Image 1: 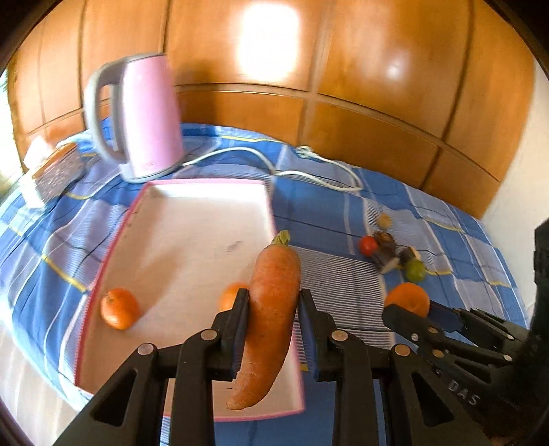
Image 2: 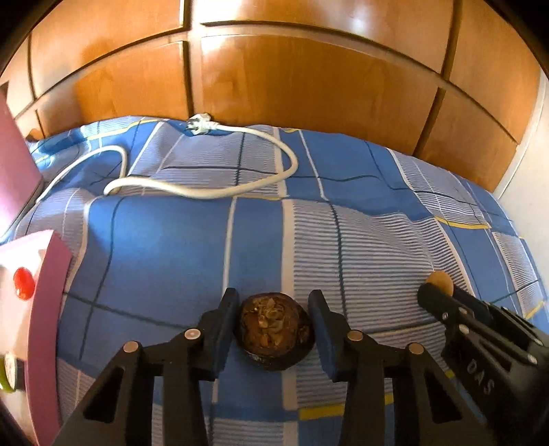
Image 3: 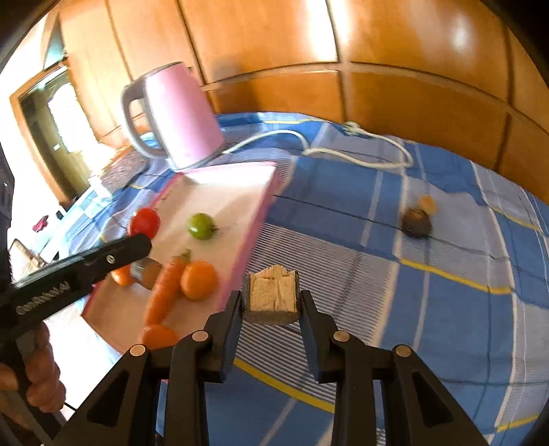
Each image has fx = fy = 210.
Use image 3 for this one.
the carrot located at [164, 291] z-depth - 0.182 meters
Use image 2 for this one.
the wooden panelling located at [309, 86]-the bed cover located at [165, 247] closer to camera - the bed cover
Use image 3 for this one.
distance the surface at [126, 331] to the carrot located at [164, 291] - 0.082 meters
